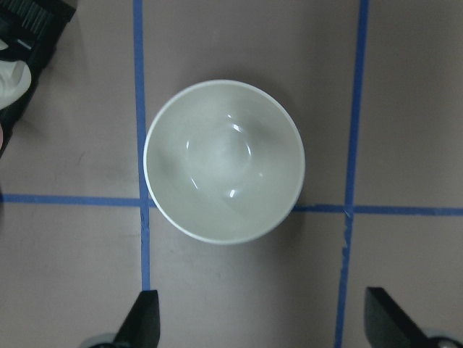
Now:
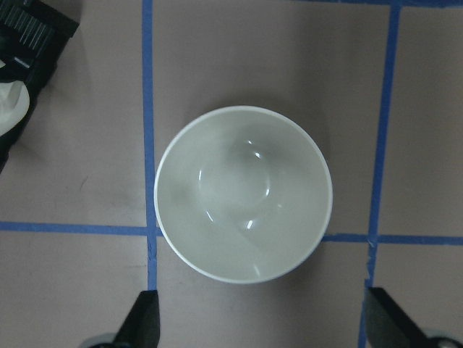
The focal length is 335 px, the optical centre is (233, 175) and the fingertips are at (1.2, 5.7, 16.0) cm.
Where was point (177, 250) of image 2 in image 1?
[167, 215]
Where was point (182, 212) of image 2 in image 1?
[171, 182]
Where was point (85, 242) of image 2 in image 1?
[83, 213]
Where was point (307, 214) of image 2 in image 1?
[282, 182]
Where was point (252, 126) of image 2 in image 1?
[233, 101]
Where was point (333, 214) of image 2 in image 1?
[307, 184]
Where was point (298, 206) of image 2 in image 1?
[275, 176]
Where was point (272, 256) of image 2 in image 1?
[252, 221]
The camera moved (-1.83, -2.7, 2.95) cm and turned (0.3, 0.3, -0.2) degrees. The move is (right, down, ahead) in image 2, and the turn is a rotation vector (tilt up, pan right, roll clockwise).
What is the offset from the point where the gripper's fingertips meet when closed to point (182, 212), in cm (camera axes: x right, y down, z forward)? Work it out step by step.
Same point in image 1: (171, 182)
Lens distortion: small
Corrected for the turn = (171, 182) rotated by (-0.3, -0.3, 0.2) degrees = (169, 184)
Disparity in y = 184 - 212 = -28 px
Pixels from centre = 184 - 175 = 9 px
Depth = (focal length * move down - pixels from centre * move ahead) / disparity = (335 * (-2.7) - 9 * 2.95) / (-28) = (-904.5 - 26.55) / (-28) = -931.05 / (-28) = 33.3 cm
Right of the camera = (x - centre x) * depth / focal length = (182 - 233) * 33.3 / 335 = -5.1 cm
Down from the camera = (y - centre y) * depth / focal length = (212 - 175) * 33.3 / 335 = 3.7 cm
Offset = (right, down, depth) - fingertips = (-5.1, 3.7, 33.3) - (1.2, 5.7, 16.0) = (-6.3, -2.0, 17.3) cm
Is that point where the fingertips would close? no
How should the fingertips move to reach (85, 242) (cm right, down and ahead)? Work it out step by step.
Same point in image 1: (83, 213)
Lens distortion: small
Corrected for the turn = (83, 213) rotated by (-0.3, -0.3, 0.2) degrees = (81, 214)
Disparity in y = 214 - 242 = -28 px
Pixels from centre = 214 - 175 = 39 px
Depth = (focal length * move down - pixels from centre * move ahead) / disparity = (335 * (-2.7) - 39 * 2.95) / (-28) = (-904.5 - 115.05) / (-28) = -1019.55 / (-28) = 36.4 cm
Right of the camera = (x - centre x) * depth / focal length = (85 - 233) * 36.4 / 335 = -16.1 cm
Down from the camera = (y - centre y) * depth / focal length = (242 - 175) * 36.4 / 335 = 7.3 cm
Offset = (right, down, depth) - fingertips = (-16.1, 7.3, 36.4) - (1.2, 5.7, 16.0) = (-17.3, 1.6, 20.4) cm
Is that point where the fingertips would close? no
